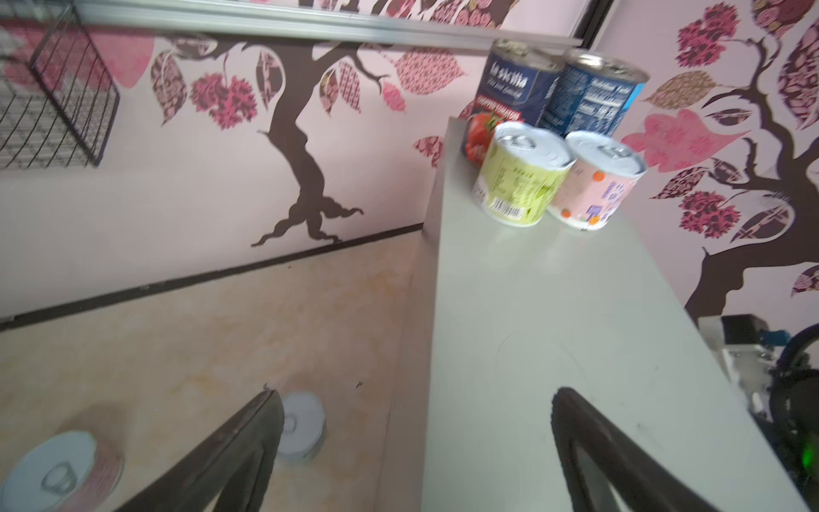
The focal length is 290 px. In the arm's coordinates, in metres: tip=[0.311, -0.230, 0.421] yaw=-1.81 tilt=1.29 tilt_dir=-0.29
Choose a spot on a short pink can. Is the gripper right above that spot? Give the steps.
Short pink can: pixel (604, 175)
Spot straight below the gripper: below the picture
Error right in the picture ≈ 0.173 m
Error up in the picture ≈ 0.186 m
Picture right, in the arm's axes = (cos(yaw), sin(yaw)) = (cos(-1.81), sin(-1.81)) = (-0.237, -0.972)
Picture up, in the arm's axes = (-sin(yaw), cos(yaw)) = (0.972, -0.237)
Move = error right × picture right + error up × picture up = 0.173 × (-0.237, -0.972) + 0.186 × (0.972, -0.237) = (0.140, -0.212) m
Goal = tip + move = (0.311, -0.230) + (0.140, -0.212) = (0.451, -0.442) m
Length of the move = √(0.140² + (-0.212)²) = 0.254 m
Lined up (within 0.02 m)? 0.254 ≥ 0.02, so no
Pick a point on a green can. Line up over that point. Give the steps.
Green can: pixel (530, 158)
Spot straight below the gripper: below the picture
Error right in the picture ≈ 0.100 m
Error up in the picture ≈ 0.184 m
Picture right, in the arm's axes = (cos(yaw), sin(yaw)) = (cos(-1.81), sin(-1.81)) = (-0.237, -0.972)
Picture up, in the arm's axes = (-sin(yaw), cos(yaw)) = (0.972, -0.237)
Move = error right × picture right + error up × picture up = 0.100 × (-0.237, -0.972) + 0.184 × (0.972, -0.237) = (0.155, -0.141) m
Goal = tip + move = (0.311, -0.230) + (0.155, -0.141) = (0.466, -0.371) m
Length of the move = √(0.155² + (-0.141)²) = 0.210 m
Lined up already (within 0.02 m)? 0.210 ≥ 0.02, so no
